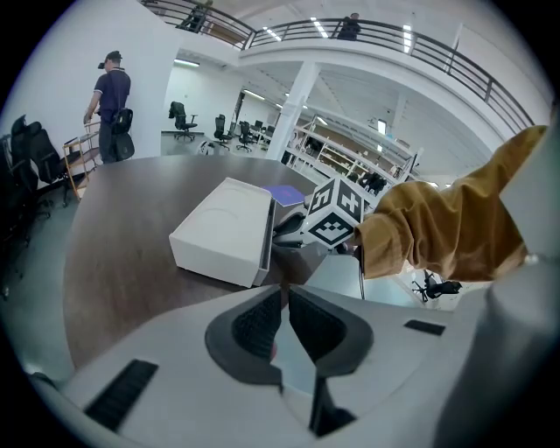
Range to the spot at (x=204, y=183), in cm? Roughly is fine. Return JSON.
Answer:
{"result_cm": 44}
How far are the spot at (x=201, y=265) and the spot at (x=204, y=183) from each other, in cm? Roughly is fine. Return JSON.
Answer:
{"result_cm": 36}
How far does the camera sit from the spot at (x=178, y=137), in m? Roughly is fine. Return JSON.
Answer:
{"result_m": 3.08}
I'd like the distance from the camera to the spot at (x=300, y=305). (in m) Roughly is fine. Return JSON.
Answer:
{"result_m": 0.08}
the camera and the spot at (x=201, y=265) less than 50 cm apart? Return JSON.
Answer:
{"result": true}
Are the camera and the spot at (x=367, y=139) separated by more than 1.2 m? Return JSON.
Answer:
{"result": true}
